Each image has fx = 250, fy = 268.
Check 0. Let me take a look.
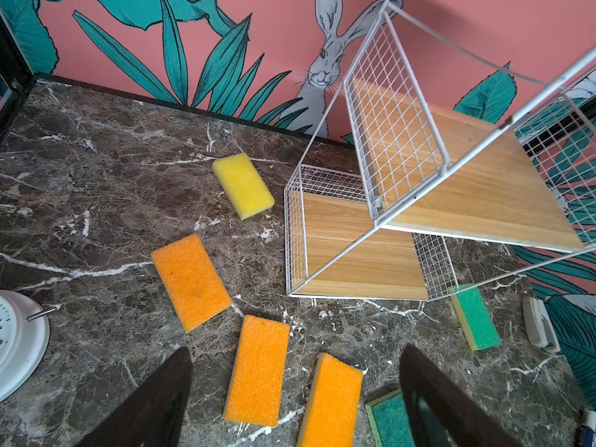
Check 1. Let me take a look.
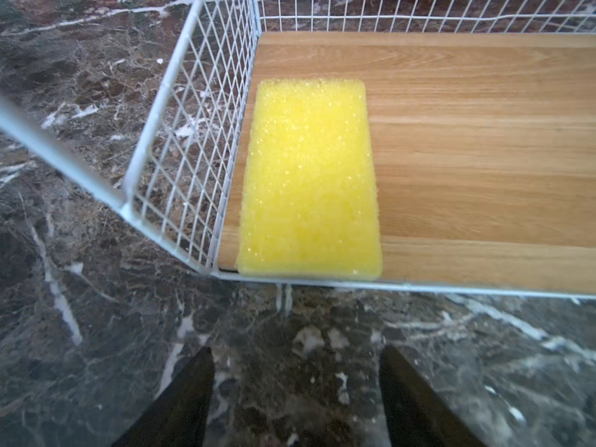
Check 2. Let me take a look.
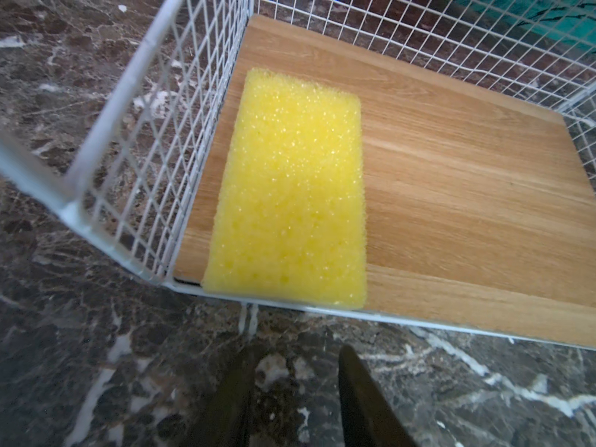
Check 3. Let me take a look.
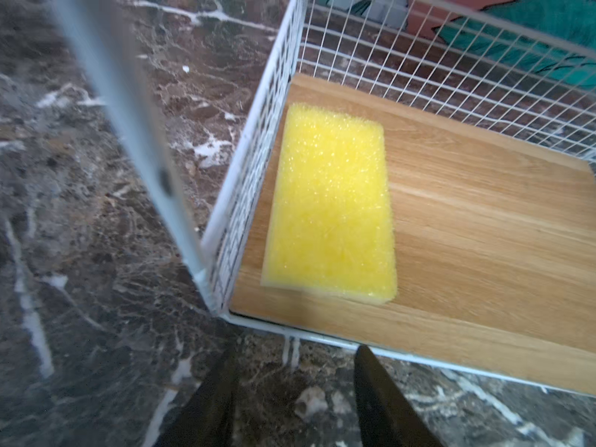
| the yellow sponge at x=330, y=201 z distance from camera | 14.5 centimetres |
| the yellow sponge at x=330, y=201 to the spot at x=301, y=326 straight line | 6.6 centimetres |
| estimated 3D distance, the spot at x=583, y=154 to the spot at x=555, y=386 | 21.8 centimetres |
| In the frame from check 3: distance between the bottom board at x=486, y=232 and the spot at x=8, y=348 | 28.3 centimetres |
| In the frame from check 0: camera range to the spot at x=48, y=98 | 40.9 centimetres |
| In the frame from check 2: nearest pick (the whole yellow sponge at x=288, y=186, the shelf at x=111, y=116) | the shelf |
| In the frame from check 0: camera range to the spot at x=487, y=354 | 52.0 centimetres |
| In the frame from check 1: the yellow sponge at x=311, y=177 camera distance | 13.3 centimetres |
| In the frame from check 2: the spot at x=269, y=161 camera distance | 12.1 centimetres |
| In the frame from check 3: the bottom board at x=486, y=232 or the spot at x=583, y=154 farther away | the spot at x=583, y=154 |
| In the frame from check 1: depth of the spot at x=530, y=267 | 13.2 centimetres |
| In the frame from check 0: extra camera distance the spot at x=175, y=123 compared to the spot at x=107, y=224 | 11.5 centimetres |
